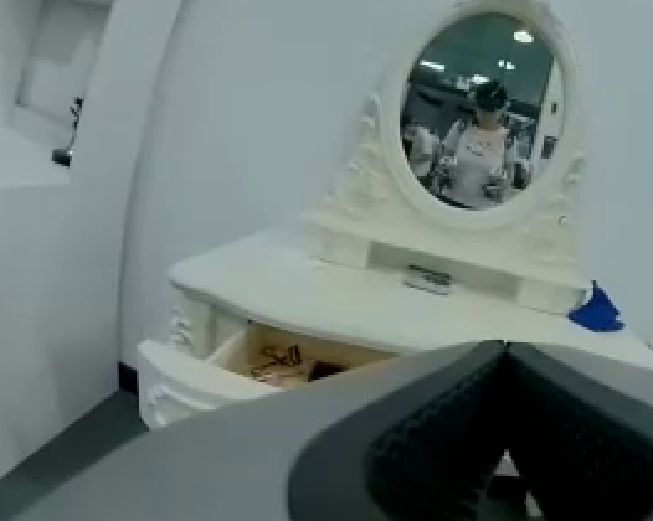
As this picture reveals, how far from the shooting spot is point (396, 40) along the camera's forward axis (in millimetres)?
913

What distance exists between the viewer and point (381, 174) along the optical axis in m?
0.97

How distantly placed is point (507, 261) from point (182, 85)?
1069mm

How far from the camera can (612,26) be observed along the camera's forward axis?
70.2cm

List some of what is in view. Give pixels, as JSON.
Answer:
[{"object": "oval mirror", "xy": [480, 105]}]

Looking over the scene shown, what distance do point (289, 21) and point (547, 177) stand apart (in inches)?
33.91

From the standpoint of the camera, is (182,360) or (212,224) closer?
(182,360)

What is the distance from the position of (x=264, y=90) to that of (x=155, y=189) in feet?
1.53

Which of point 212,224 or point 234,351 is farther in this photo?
point 212,224

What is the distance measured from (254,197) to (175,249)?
1.064 ft

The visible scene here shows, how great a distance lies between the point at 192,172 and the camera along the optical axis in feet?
3.87

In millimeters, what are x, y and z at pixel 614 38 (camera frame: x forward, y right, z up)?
(709, 766, 619)

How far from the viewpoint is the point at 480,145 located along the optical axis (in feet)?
3.00

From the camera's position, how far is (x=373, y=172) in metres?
0.98

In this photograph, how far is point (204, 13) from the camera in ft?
3.50

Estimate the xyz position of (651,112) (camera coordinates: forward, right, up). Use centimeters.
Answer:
(73.0, 89.6, 39.6)

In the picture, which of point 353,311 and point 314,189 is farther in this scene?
point 314,189

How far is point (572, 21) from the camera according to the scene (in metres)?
0.74
